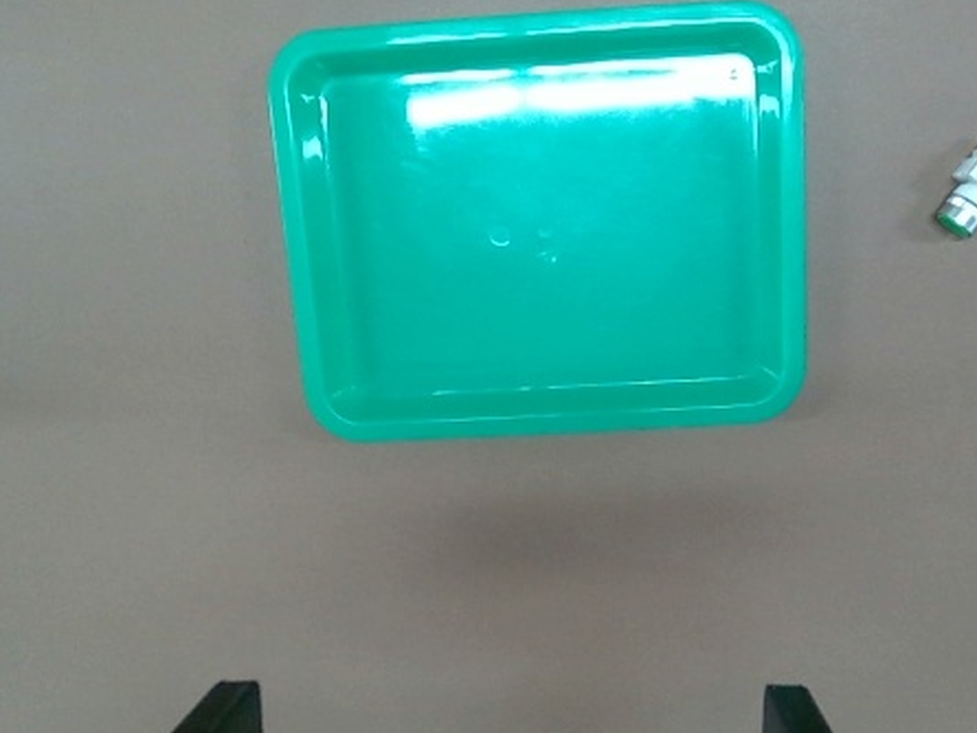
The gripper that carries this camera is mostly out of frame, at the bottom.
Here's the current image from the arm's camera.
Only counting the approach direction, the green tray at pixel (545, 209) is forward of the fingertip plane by 417 mm.
